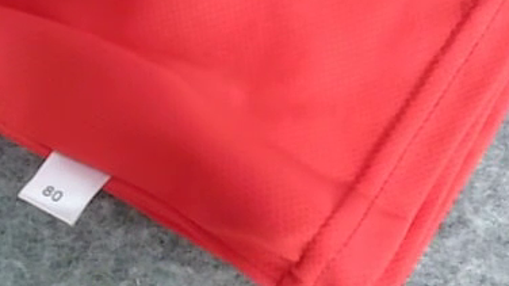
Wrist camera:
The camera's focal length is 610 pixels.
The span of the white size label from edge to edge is 16 mm.
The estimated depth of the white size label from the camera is 164 mm.
